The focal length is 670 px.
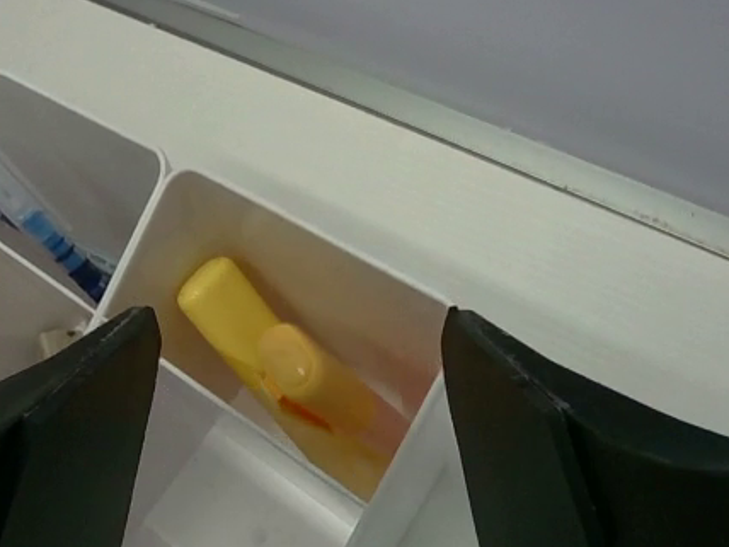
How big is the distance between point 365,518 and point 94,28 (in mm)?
404

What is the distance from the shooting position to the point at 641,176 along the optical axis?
1.133 ft

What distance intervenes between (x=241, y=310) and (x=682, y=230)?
0.221m

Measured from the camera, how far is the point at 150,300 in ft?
0.672

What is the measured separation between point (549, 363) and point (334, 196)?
0.246m

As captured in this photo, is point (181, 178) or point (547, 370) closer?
point (547, 370)

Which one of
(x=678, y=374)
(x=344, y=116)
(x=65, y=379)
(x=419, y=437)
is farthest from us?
(x=344, y=116)

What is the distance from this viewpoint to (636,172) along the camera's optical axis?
0.345 m

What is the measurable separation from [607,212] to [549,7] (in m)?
0.097

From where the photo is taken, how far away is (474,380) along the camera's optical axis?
0.124 metres

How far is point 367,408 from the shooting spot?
0.693 ft

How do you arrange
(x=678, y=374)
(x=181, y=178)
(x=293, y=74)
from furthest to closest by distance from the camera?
(x=293, y=74) → (x=678, y=374) → (x=181, y=178)

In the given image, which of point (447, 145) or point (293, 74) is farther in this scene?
point (293, 74)

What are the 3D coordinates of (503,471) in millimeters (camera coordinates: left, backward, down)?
(-21, -107, 30)

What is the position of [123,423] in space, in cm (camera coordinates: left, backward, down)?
(4.4, -12.1, 2.7)

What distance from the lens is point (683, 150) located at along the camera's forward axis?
317 millimetres

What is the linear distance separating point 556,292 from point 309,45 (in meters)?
0.217

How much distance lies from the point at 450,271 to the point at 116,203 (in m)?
0.156

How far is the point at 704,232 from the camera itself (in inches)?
12.71

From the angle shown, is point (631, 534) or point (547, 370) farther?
point (547, 370)

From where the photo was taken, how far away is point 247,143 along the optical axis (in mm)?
370

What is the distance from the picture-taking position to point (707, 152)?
31.0cm

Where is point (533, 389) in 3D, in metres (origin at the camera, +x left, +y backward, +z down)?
(-0.023, -0.098, 0.016)
